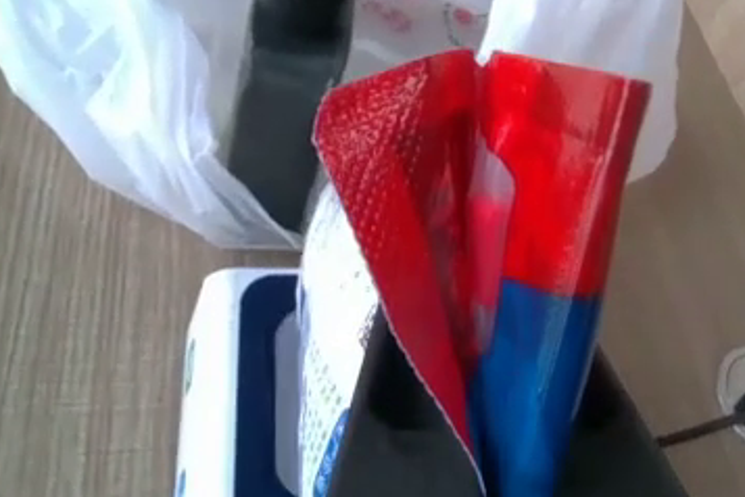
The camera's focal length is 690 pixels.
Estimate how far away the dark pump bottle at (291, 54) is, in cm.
22.8
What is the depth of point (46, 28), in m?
0.259
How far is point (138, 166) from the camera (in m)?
0.265
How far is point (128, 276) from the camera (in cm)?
27.4
